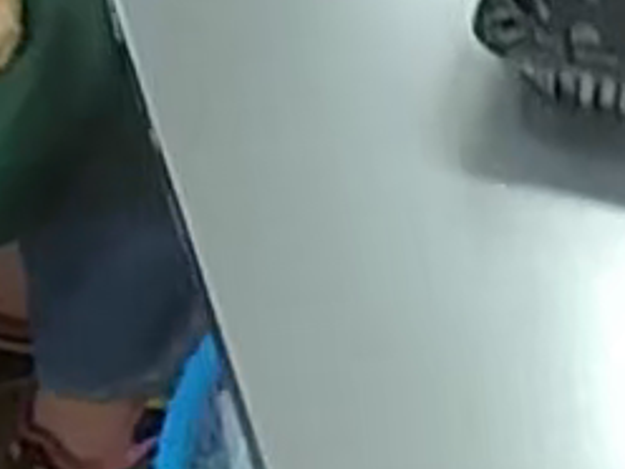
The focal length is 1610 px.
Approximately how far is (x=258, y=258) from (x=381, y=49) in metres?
0.13

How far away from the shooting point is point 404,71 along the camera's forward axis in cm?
65.9

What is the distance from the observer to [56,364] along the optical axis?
964 mm

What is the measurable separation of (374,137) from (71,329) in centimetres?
37.3

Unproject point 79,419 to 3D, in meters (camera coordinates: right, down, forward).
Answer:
(-0.147, 0.117, 1.025)

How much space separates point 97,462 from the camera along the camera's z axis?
103.9 centimetres

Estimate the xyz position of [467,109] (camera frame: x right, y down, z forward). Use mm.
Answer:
(61, -49, 631)

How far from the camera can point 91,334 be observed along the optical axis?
38.03 inches

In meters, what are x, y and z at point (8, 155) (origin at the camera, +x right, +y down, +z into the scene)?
(-0.137, -0.036, 0.731)

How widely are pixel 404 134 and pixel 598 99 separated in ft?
0.25

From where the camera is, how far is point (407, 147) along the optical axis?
2.072ft

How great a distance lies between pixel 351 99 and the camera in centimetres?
65.0

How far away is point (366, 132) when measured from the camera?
63.8 cm

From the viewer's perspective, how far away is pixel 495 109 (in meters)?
0.63

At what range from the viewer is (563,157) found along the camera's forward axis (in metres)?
0.62

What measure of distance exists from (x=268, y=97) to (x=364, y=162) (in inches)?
1.99
